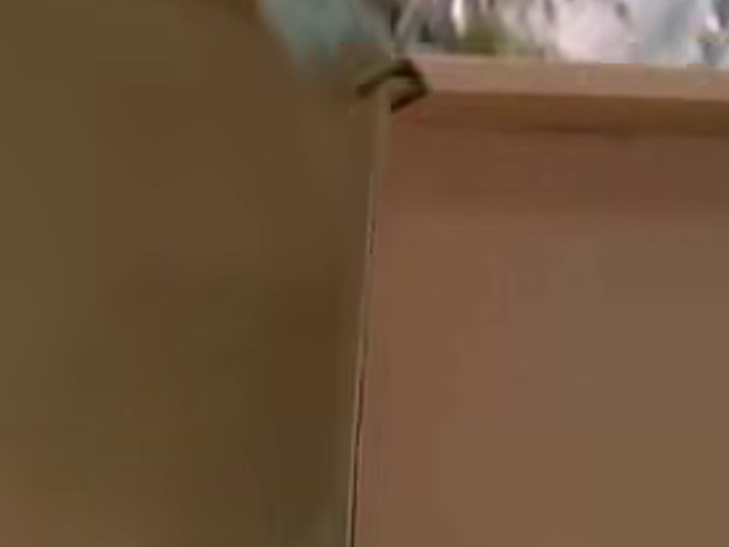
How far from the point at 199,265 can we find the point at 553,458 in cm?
12.8

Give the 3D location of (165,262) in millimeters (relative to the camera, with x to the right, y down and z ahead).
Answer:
(-60, -3, 309)

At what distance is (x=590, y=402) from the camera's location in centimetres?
22.3

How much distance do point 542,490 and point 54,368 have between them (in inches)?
6.76

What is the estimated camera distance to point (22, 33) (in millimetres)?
308

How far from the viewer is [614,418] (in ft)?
0.737

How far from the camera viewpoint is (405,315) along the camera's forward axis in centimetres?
21.4

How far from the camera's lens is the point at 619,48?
5120 millimetres

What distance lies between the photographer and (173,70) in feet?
0.981

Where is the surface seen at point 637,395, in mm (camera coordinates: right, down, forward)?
(57, 25, 225)

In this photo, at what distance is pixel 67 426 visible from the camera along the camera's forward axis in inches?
12.93

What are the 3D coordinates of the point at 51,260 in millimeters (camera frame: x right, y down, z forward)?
(-99, -4, 319)

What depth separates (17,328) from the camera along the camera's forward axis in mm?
327

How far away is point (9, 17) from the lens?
308mm
